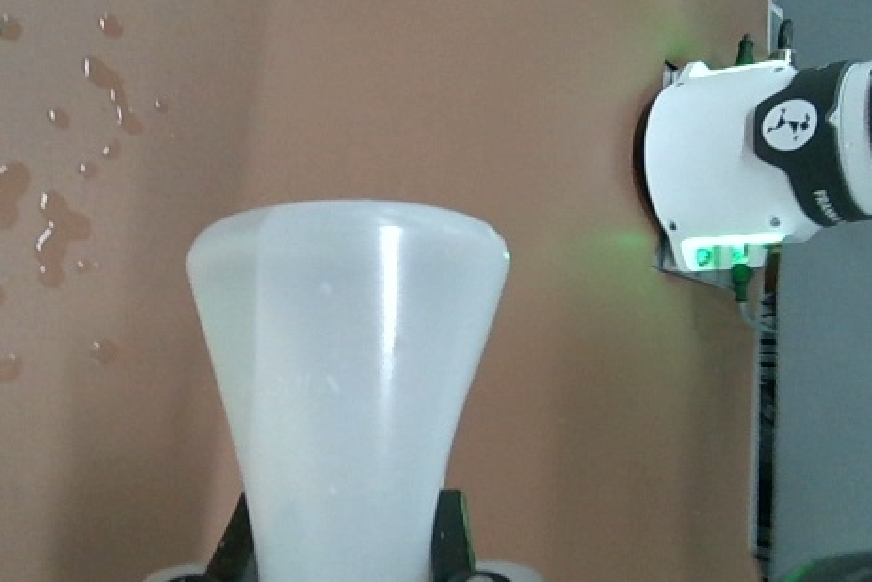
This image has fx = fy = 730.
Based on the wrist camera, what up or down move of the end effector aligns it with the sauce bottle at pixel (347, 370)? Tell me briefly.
4.5 centimetres up.
